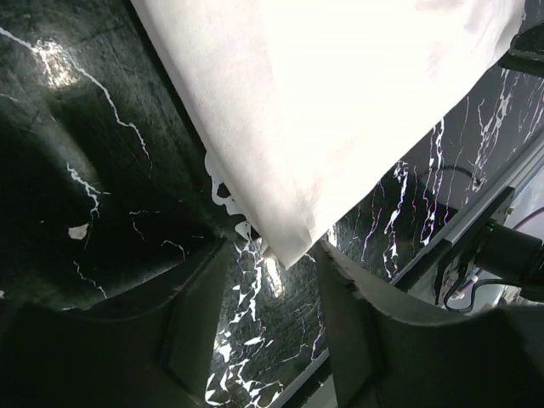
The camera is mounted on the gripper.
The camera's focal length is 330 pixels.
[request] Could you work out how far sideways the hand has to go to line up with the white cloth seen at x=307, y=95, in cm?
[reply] 1.5 cm to the right.
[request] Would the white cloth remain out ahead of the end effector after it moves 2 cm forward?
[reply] Yes.
